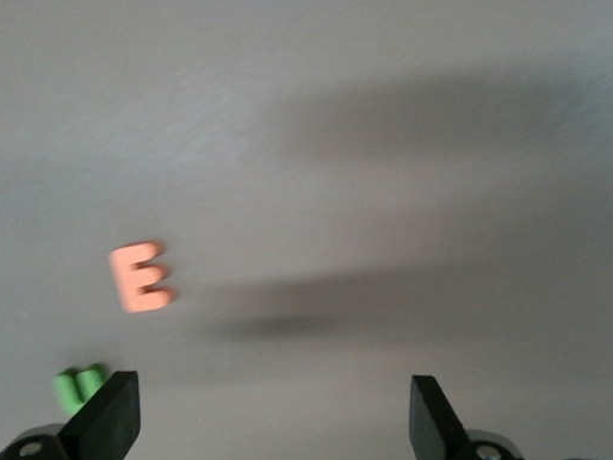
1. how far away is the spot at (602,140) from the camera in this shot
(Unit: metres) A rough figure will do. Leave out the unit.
0.19
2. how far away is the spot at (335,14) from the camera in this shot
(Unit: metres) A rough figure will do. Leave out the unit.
0.19
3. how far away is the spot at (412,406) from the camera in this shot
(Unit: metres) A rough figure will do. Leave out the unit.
0.15
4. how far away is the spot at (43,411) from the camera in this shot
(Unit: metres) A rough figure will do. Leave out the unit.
0.24
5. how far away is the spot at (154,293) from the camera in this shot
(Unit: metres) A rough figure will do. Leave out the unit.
0.22
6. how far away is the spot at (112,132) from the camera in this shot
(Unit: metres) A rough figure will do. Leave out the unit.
0.21
